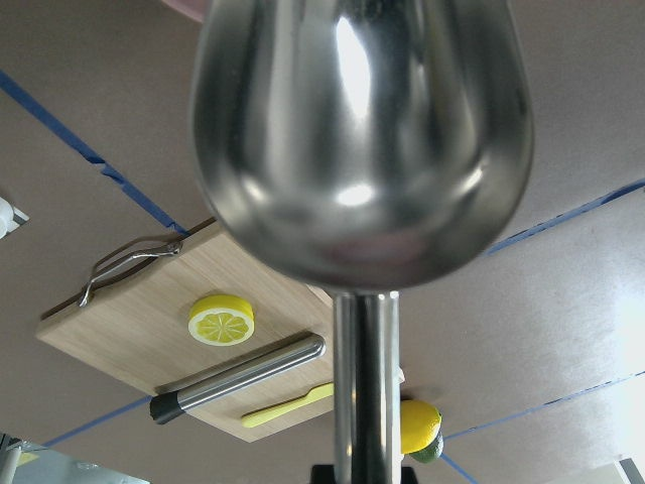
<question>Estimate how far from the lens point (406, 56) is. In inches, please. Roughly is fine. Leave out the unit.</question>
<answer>3</answer>
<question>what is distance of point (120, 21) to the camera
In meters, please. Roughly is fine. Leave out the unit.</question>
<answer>0.27</answer>
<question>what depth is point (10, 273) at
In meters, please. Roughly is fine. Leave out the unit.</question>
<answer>0.40</answer>
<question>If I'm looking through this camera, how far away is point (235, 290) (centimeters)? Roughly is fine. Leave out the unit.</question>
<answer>42</answer>
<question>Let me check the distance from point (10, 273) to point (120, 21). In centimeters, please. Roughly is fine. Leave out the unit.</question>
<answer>25</answer>
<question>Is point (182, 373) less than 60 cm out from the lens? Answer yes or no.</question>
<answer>yes</answer>
